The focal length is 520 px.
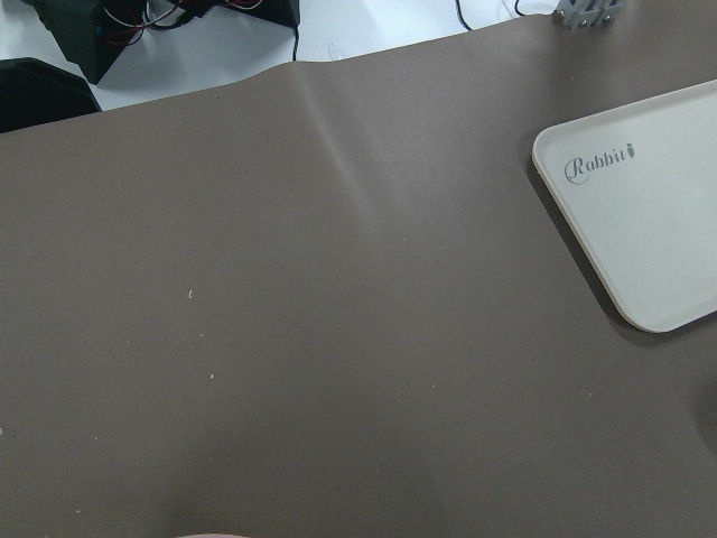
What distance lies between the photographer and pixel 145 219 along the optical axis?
452 mm

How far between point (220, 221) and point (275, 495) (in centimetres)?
23.0

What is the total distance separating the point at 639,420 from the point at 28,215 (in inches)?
21.27

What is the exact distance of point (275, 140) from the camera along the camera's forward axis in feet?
1.620

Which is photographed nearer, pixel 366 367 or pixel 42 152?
pixel 366 367

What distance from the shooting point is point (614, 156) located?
525mm

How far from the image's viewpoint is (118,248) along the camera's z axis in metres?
0.440

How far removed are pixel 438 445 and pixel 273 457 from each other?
0.416 ft

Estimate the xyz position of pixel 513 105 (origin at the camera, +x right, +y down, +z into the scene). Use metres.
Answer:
(0.160, -0.171, 0.538)

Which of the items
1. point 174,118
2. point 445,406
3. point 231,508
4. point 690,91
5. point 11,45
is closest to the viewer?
point 231,508

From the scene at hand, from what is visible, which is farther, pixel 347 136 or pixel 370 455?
pixel 347 136

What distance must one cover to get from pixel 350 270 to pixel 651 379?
0.274m

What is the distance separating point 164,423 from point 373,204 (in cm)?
25.3

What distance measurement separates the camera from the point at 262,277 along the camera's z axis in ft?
1.453

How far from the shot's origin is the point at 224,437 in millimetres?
394

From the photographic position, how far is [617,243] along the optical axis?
488 millimetres

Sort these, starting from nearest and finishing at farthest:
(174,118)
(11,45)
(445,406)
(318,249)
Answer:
(445,406) → (318,249) → (174,118) → (11,45)

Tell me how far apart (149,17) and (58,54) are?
11.8 centimetres

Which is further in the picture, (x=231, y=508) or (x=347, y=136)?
(x=347, y=136)

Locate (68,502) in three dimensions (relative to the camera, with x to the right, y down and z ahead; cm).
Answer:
(-20.6, 16.3, 36.7)

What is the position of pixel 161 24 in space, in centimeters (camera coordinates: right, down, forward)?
(-24.9, -31.4, 65.8)

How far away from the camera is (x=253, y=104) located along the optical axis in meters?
0.506

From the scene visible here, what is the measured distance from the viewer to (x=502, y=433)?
0.415 meters
